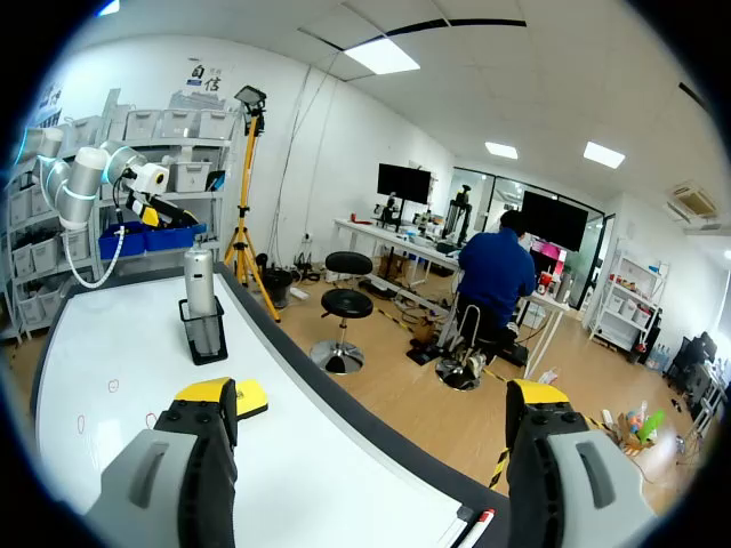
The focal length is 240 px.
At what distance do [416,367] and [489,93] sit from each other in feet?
9.878

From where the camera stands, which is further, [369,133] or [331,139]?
[369,133]

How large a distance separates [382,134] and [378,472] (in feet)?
13.040

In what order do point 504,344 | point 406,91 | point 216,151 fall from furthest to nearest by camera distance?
point 406,91
point 216,151
point 504,344

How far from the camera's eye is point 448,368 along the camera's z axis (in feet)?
5.471

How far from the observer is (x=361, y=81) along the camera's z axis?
2386 millimetres

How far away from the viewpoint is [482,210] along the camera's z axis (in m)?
5.233

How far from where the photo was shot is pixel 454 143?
421.4 centimetres

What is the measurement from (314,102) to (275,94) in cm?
54.0

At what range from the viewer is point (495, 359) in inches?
75.08

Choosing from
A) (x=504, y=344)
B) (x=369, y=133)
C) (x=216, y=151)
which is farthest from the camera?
(x=369, y=133)

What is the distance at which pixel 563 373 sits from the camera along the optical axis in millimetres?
1762

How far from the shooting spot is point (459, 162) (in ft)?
17.102

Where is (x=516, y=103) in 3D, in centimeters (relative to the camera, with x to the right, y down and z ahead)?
(171.7, -208.3, 187.5)

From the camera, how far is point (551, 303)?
1268 mm

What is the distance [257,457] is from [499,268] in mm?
1365

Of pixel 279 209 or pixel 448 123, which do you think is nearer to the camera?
pixel 279 209

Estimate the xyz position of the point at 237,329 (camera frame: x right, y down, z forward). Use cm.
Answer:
(-29.1, 10.8, 45.7)

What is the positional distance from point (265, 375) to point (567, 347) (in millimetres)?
3464

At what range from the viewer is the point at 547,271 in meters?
1.452

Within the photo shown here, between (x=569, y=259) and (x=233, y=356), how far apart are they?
19.019 ft

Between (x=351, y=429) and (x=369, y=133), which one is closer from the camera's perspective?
(x=351, y=429)

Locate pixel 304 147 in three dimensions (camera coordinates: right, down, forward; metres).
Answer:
(-0.801, -1.574, 2.495)
